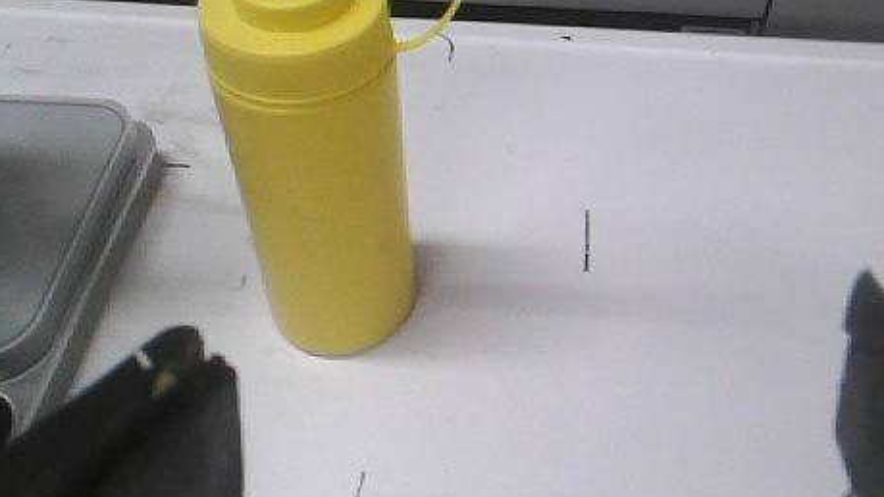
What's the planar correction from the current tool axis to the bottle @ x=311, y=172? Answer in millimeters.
Left: 72 mm, then down: 55 mm
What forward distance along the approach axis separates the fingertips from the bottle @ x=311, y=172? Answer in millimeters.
195 mm
